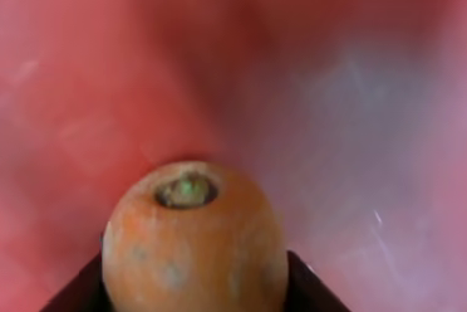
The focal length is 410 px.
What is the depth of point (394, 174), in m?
0.110
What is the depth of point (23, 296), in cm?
9.4
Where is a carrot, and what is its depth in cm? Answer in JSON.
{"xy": [195, 268], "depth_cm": 7.0}
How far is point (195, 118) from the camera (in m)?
0.090
